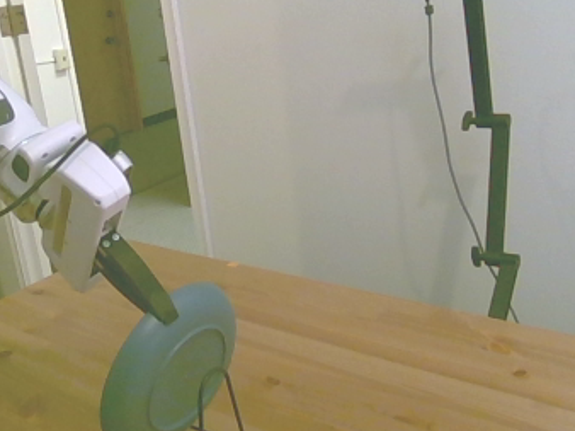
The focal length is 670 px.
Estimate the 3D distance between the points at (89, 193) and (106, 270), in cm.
11.3
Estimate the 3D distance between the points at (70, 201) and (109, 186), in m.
0.057
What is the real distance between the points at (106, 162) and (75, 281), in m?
0.181
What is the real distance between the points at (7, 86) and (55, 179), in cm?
14.6
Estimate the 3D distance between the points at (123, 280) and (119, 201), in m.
0.086
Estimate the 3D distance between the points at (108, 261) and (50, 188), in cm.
9.1
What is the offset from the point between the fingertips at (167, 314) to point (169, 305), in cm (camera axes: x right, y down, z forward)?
0.2, -0.9, -0.4
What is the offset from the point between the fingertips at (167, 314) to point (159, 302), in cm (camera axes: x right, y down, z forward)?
-0.8, -1.3, -0.6
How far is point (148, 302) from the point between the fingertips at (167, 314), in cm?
2.4
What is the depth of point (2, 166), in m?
0.654
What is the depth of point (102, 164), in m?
0.602
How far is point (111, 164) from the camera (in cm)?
60.5
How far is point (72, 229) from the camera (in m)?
0.654
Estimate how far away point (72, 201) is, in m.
0.621
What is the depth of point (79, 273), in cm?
70.1
